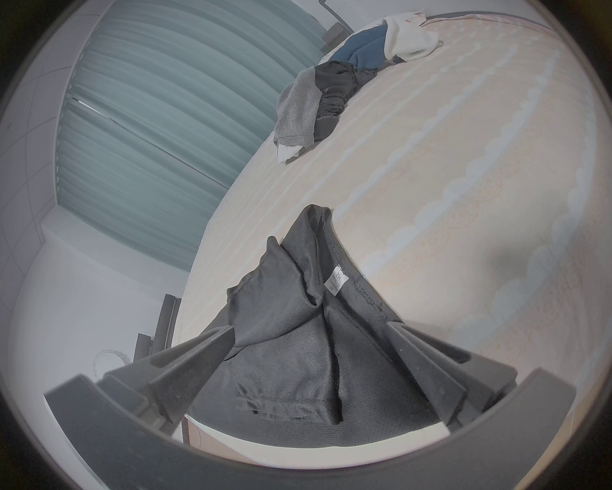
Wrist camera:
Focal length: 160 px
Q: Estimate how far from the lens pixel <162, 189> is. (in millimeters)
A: 1362 millimeters
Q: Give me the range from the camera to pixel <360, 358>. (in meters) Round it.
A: 0.09 meters
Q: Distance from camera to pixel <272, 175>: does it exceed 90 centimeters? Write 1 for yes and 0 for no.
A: 0
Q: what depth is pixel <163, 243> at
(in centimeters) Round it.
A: 180 centimeters
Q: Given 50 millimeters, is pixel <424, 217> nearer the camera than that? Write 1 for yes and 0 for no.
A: 0
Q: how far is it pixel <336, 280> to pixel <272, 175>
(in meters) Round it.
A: 0.38 meters
